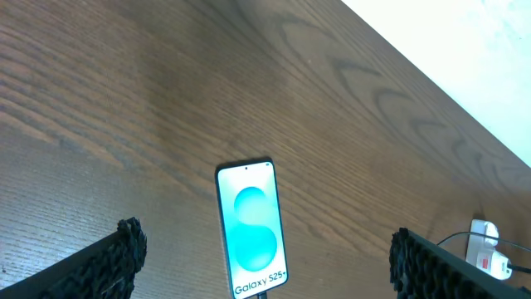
- Sideways distance, fingertips to the phone @ (246,181)?
A) 2.6 centimetres left
B) 2.6 centimetres right
- A
- how much further forward from the gripper tips to the phone @ (246,181)
A) 20.2 centimetres
B) 40.6 centimetres
- A
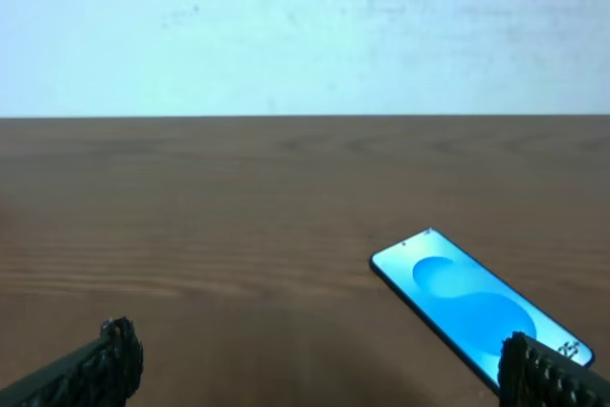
- Sideways distance, fingertips to the phone @ (471,308)?
A) 11.0 centimetres left
B) 11.0 centimetres right
- B
- how much further forward from the gripper tips to the phone @ (471,308)
A) 7.6 centimetres
B) 3.7 centimetres
C) 31.8 centimetres
D) 15.6 centimetres
- D
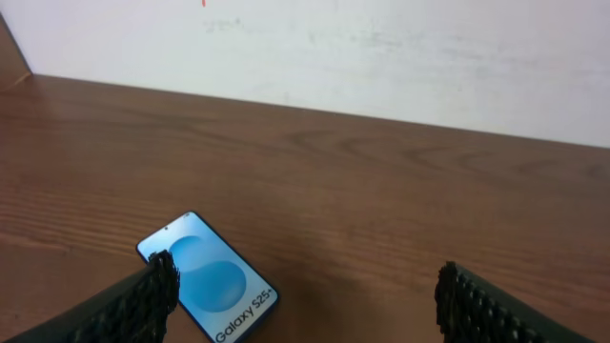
- Sideways distance, fingertips to the phone @ (230,298)?
A) 7.6 centimetres left
B) 7.6 centimetres right
- A
- how much further forward from the gripper tips to the phone @ (230,298)
A) 30.7 centimetres
B) 14.8 centimetres
- B
